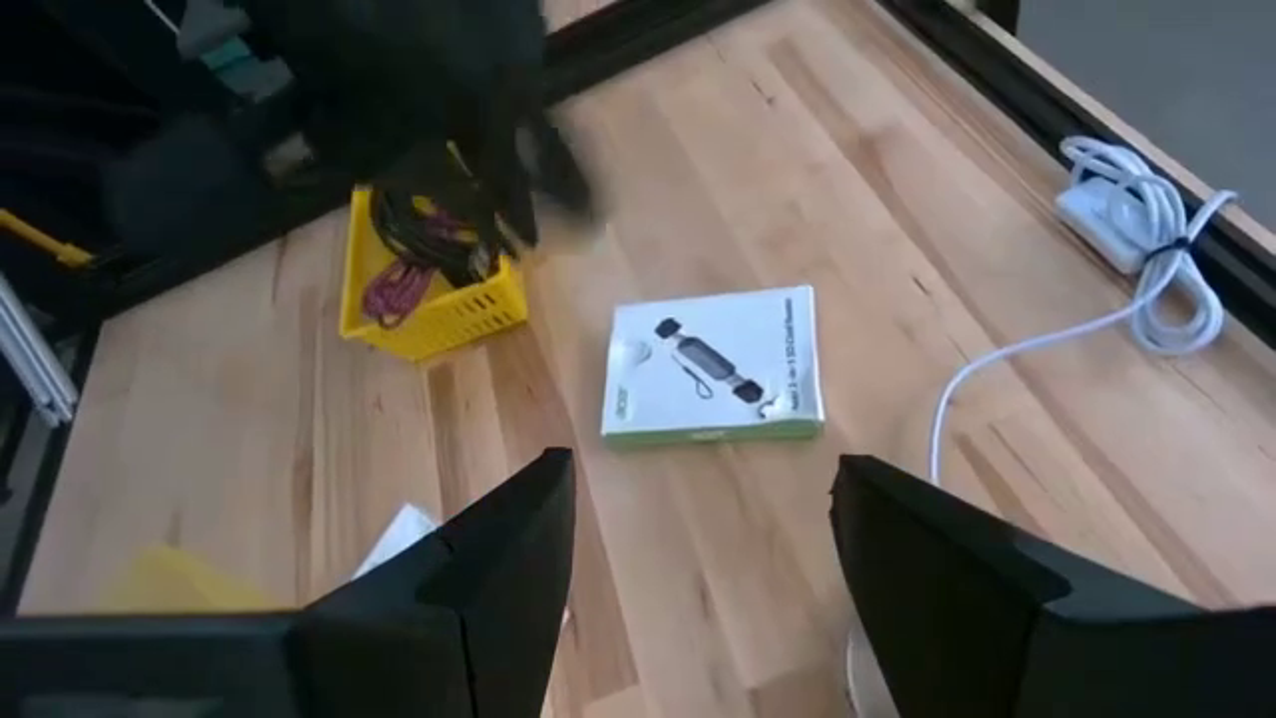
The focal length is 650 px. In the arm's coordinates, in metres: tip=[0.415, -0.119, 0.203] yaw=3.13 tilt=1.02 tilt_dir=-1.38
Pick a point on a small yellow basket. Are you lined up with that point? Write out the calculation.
Small yellow basket: at (467, 312)
Where the gripper would land if lowered vertically: (835, 686)
Gap right in the picture ≈ -0.186 m
Gap up in the picture ≈ 0.215 m
Picture right, in the arm's axes = (cos(yaw), sin(yaw)) = (cos(3.13), sin(3.13)) = (-1.000, 0.012)
Picture up, in the arm's axes = (-sin(yaw), cos(yaw)) = (-0.012, -1.000)
Move = gap right × picture right + gap up × picture up = -0.186 × (-1.000, 0.012) + 0.215 × (-0.012, -1.000) = (0.183, -0.217) m
Target = tip + move = (0.415, -0.119) + (0.183, -0.217) = (0.598, -0.336) m
Distance to move = √(0.183² + (-0.217)²) = 0.284 m
Lined up (within 0.02 m)? 0.284 ≥ 0.02, so no
